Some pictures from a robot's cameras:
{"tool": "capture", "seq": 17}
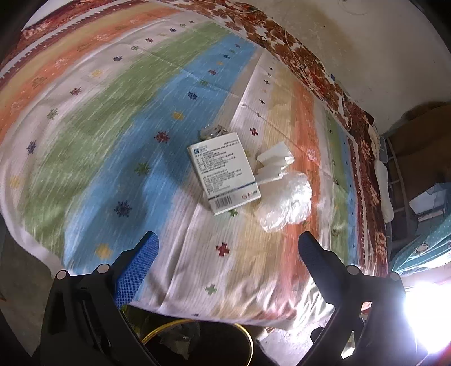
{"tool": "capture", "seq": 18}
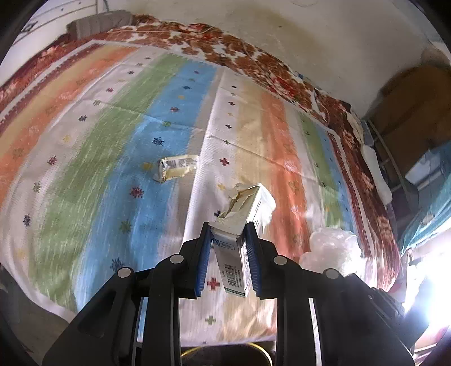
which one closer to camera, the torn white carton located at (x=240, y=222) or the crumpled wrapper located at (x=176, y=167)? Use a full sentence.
Between the torn white carton located at (x=240, y=222) and the crumpled wrapper located at (x=176, y=167), the lens is nearest to the torn white carton.

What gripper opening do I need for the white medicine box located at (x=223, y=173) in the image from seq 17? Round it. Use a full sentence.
Measured across, the white medicine box located at (x=223, y=173) in the image from seq 17 comes to 7 centimetres.

